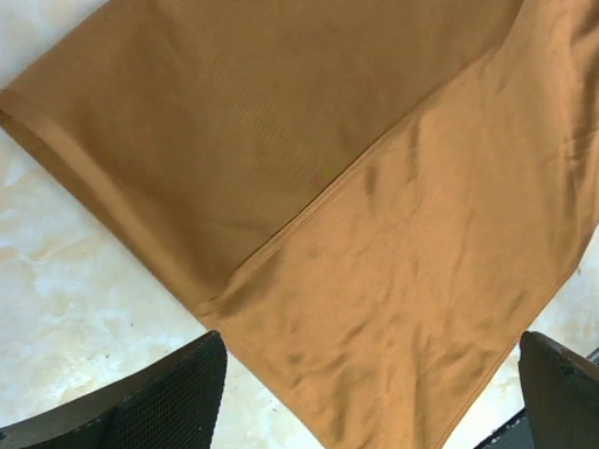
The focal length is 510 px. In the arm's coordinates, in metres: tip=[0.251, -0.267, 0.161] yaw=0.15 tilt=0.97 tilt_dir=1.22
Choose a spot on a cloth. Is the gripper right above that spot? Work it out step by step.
Cloth: at (355, 162)
Where the gripper would land: (216, 301)
Gap right in the image: about 0.085 m
Gap up in the image: about 0.080 m
Image right, in the arm's axes = (cos(yaw), sin(yaw)) = (cos(0.15), sin(0.15)) = (0.989, 0.149)
Image up, in the arm's axes = (-sin(yaw), cos(yaw)) = (-0.149, 0.989)
Move = gap right * image right + gap up * image up = 0.085 * (0.989, 0.149) + 0.080 * (-0.149, 0.989) = (0.072, 0.092) m
Target = tip + move = (0.251, -0.267) + (0.072, 0.092) = (0.323, -0.175) m
Length of the move = sqrt(0.072^2 + 0.092^2) = 0.117 m
Lined up (within 0.02 m)? 0.117 >= 0.02, so no
